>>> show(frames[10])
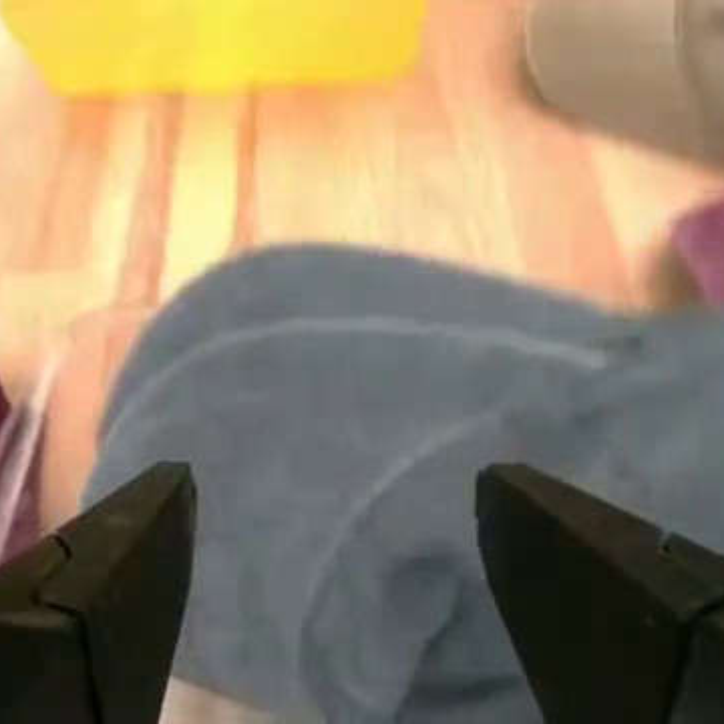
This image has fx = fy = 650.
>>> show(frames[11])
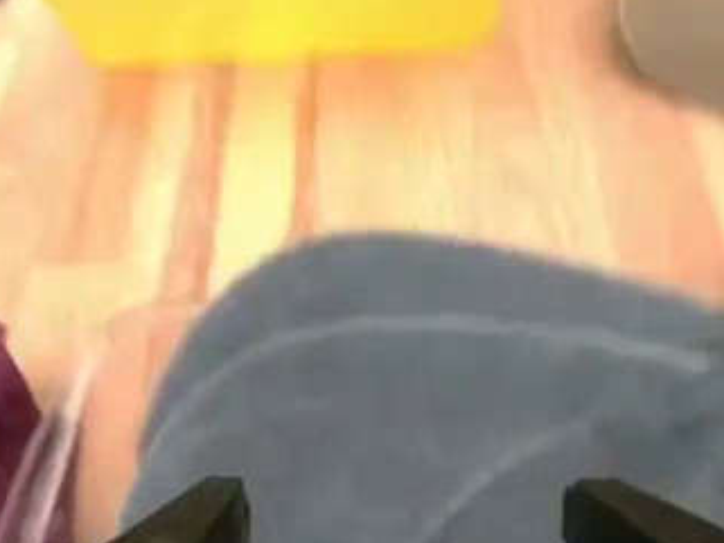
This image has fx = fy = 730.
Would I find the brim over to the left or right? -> right
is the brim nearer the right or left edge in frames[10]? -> right
